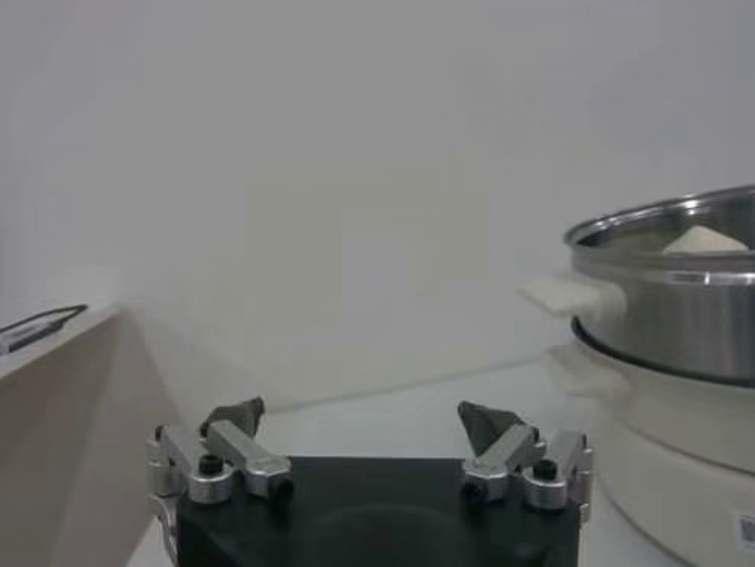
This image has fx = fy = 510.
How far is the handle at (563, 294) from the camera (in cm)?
35.9
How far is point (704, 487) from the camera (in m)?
0.309
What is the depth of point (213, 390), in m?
0.740
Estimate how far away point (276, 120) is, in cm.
66.5
